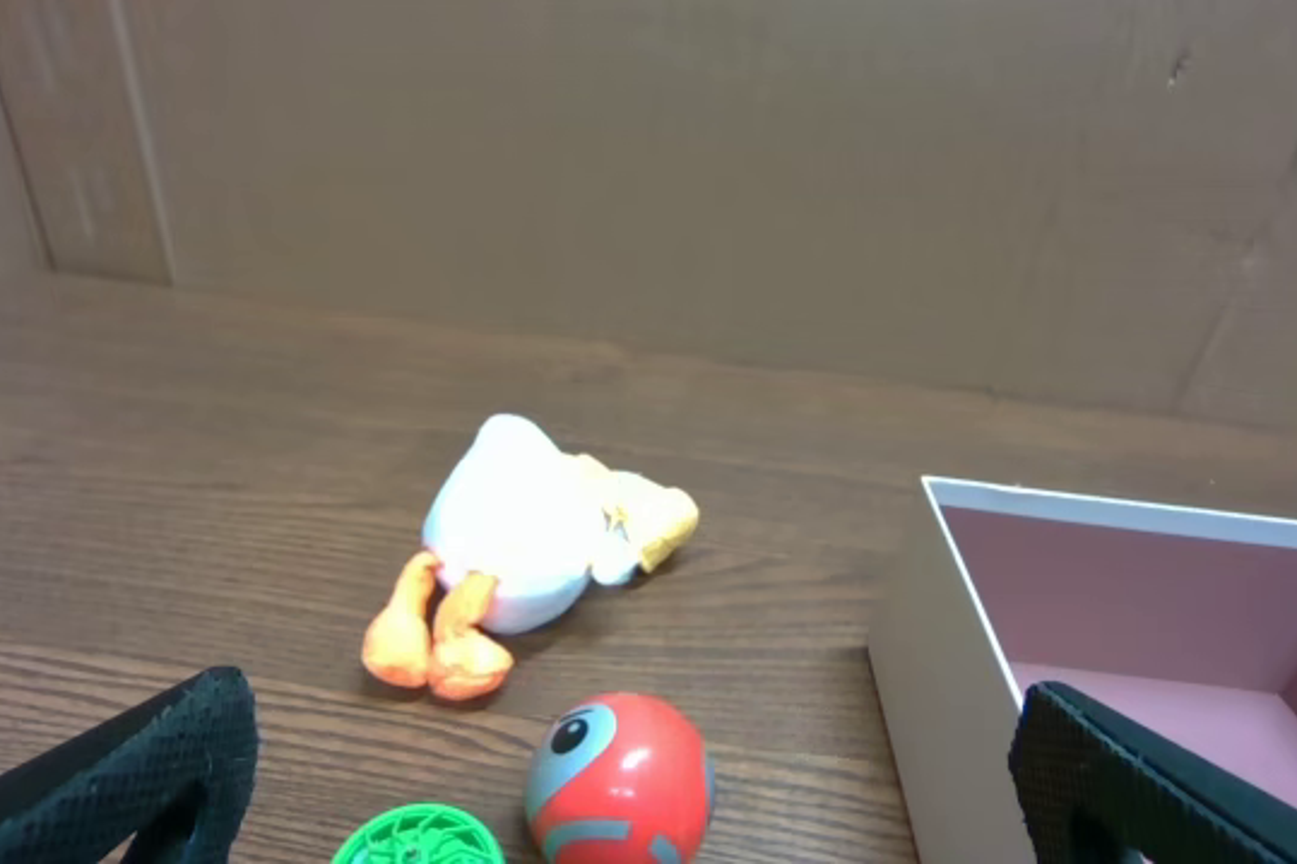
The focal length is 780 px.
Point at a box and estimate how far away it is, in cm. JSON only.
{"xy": [1218, 619], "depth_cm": 31.0}
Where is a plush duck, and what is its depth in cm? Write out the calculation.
Pixel: (545, 523)
Edges: (469, 697), (593, 458)
Size in pixels = √((593 - 469)² + (697 - 458)²) = 269 px
True size ≈ 11.7 cm
Distance = focal length · true size / size in pixels = 780 · 11.7 / 269 = 33.9 cm
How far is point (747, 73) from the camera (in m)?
0.506
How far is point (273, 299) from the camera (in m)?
0.612
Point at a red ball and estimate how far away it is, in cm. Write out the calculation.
Pixel: (619, 790)
Edges: (530, 778), (711, 778)
Size in pixels = 711 - 530 = 181 px
True size ≈ 5.3 cm
Distance = focal length · true size / size in pixels = 780 · 5.3 / 181 = 22.8 cm
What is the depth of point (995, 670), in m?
0.222
